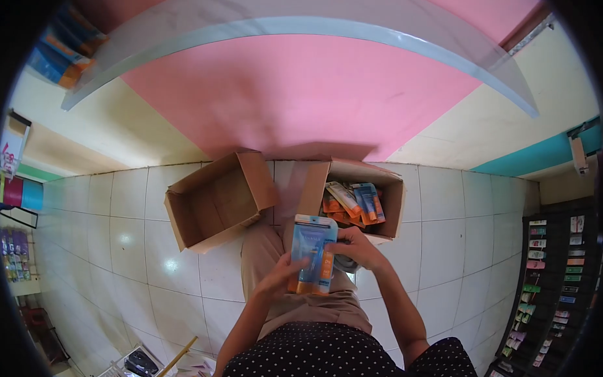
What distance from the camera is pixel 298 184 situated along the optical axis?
75.1cm

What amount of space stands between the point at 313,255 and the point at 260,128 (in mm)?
341

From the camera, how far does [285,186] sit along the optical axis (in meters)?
0.743

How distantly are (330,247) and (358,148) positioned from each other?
1.287 ft

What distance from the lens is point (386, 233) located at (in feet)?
1.818

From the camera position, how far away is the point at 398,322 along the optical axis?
284 mm

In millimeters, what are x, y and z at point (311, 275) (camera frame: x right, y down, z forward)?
(19, 155, 335)

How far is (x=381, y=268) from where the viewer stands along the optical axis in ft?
1.004

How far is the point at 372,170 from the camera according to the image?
0.562 metres

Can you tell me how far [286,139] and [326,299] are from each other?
44.2 cm

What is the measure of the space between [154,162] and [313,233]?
0.766 metres

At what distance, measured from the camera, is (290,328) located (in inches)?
11.29

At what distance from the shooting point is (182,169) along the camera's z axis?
730 millimetres

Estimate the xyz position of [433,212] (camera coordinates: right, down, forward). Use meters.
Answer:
(0.576, 0.097, 0.737)

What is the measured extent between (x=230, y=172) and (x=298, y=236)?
1.561ft

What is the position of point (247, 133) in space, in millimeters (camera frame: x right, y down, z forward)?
(-144, -149, 516)

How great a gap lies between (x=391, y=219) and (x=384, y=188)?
0.149m

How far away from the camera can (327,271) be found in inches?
13.49

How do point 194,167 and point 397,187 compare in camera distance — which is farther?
point 194,167
